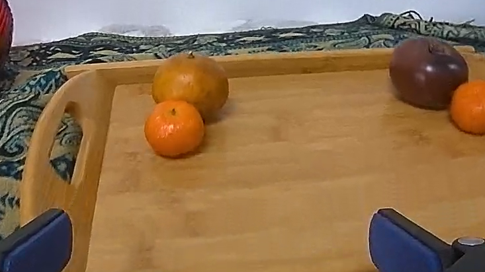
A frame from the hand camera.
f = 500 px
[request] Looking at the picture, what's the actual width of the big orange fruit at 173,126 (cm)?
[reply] About 3.6 cm, judging by the image.
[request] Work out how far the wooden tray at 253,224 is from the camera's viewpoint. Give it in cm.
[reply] It's about 25.2 cm away.
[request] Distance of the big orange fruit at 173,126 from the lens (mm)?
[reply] Estimated at 296 mm.
